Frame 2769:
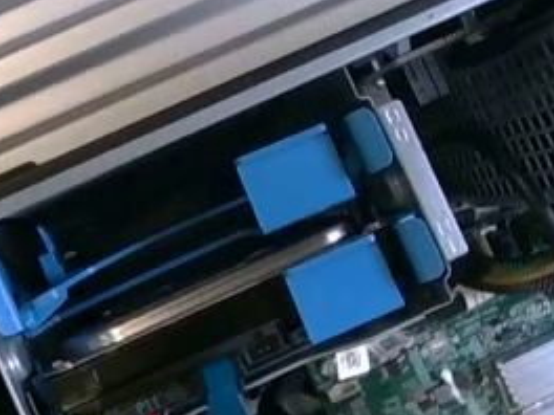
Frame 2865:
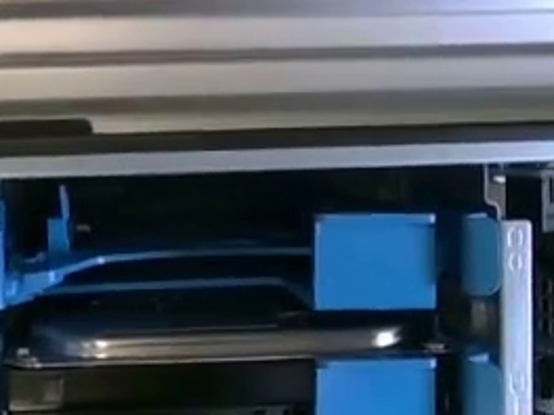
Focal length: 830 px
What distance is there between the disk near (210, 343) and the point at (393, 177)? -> 2.2in.
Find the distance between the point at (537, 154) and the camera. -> 6.9in.
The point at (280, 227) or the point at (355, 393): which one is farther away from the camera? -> The point at (280, 227).
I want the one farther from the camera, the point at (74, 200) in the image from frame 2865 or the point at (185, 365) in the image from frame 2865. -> The point at (74, 200) in the image from frame 2865.
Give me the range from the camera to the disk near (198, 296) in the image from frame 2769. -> 8.7in.
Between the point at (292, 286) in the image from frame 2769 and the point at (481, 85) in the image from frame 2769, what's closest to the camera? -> The point at (292, 286) in the image from frame 2769.
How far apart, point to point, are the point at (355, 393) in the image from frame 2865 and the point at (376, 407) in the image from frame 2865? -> 0.2in.
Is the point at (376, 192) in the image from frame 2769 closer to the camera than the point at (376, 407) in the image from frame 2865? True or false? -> False.
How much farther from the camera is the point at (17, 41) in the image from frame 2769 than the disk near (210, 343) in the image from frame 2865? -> 7.0in.
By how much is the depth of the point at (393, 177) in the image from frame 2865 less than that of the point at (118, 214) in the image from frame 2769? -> 2.4in.
